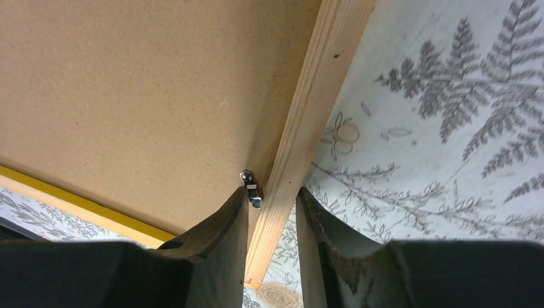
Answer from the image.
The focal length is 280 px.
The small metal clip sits 1.7 centimetres from the gripper's fingertips.
